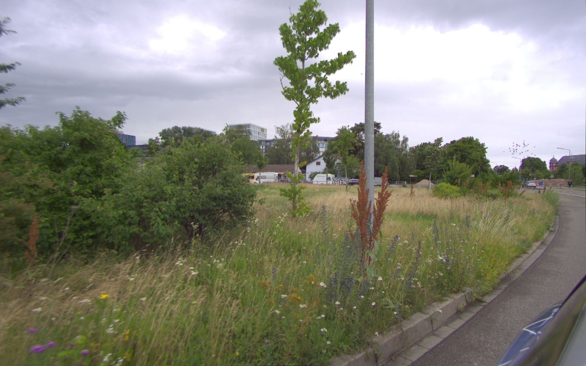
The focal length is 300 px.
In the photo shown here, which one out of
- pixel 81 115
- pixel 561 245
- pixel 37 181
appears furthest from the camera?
pixel 561 245

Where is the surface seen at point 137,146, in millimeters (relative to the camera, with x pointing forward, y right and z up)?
(5886, -2951, 621)

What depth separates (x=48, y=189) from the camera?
168 inches

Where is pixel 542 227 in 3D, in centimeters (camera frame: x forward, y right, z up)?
(861, 721, -133)

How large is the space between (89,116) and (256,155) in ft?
136

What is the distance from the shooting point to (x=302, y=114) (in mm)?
6913

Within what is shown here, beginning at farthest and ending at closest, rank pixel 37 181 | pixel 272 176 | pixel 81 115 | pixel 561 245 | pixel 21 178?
pixel 272 176
pixel 561 245
pixel 81 115
pixel 21 178
pixel 37 181

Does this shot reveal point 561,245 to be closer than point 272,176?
Yes

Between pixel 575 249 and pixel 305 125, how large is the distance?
6.73 metres

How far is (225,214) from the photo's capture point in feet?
18.1

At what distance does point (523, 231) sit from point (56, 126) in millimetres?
10409

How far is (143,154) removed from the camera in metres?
5.57

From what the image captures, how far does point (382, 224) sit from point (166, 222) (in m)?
5.48

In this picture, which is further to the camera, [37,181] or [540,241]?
[540,241]

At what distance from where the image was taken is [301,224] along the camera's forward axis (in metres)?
7.28

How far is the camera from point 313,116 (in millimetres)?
7278

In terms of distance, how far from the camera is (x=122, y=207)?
4101mm

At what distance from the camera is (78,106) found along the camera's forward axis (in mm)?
4644

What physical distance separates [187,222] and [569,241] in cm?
951

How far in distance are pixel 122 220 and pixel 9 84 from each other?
6.59 meters

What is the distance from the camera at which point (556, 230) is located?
9.69m

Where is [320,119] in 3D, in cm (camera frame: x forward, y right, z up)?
(728, 76, 140)
